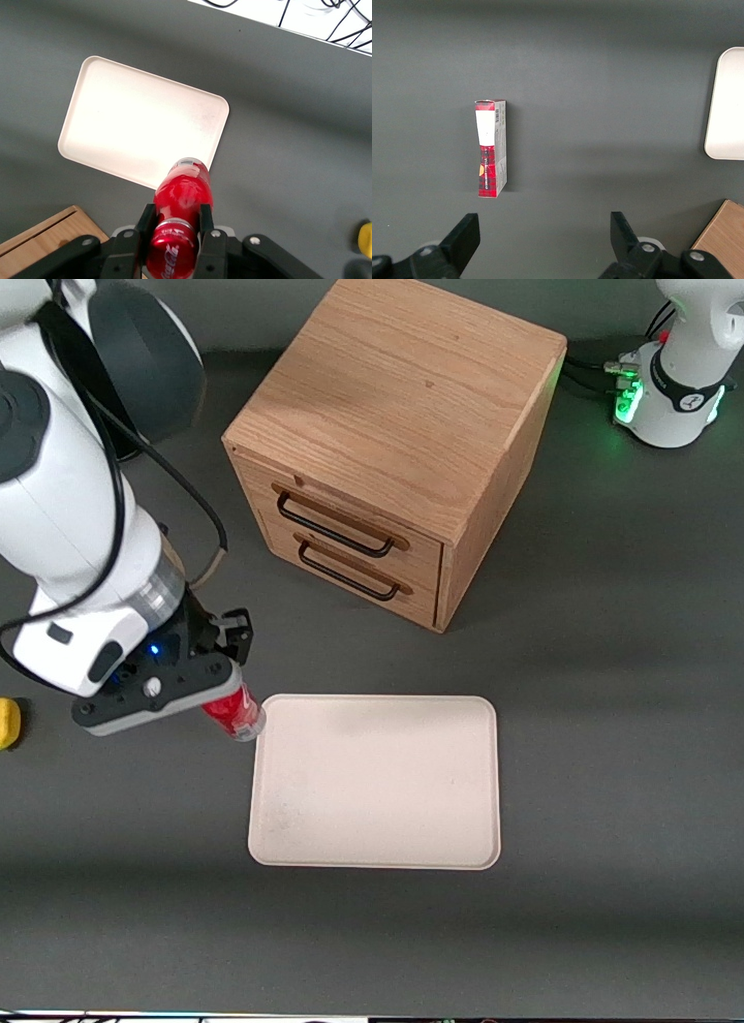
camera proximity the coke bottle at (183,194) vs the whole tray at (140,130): coke bottle
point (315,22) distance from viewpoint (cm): 53
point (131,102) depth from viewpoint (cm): 55
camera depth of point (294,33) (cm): 54
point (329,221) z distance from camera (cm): 55
